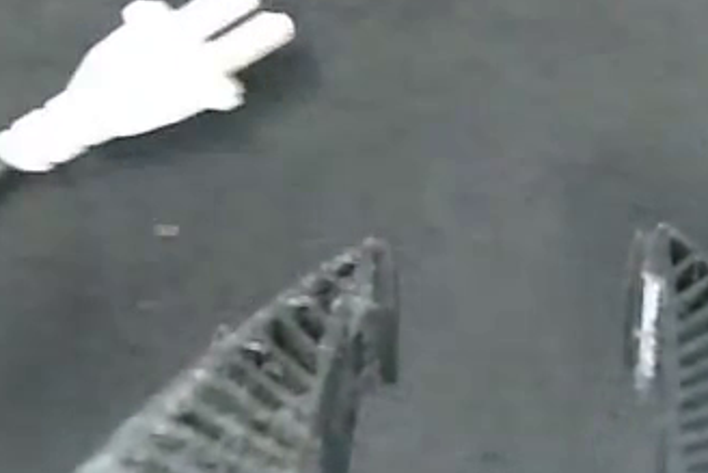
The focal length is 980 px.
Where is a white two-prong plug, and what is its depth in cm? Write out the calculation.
Position in the image: (167, 70)
Edge pixels: (123, 23), (157, 126)
Span in the image = √((157 - 123)² + (126 - 23)²) = 108 px
Physical span ≈ 1.9 cm
Depth = focal length · physical span / span in the image = 980 · 1.9 / 108 = 17.2 cm
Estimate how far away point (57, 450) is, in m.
0.177
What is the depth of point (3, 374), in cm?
17.7
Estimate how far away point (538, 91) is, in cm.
18.6
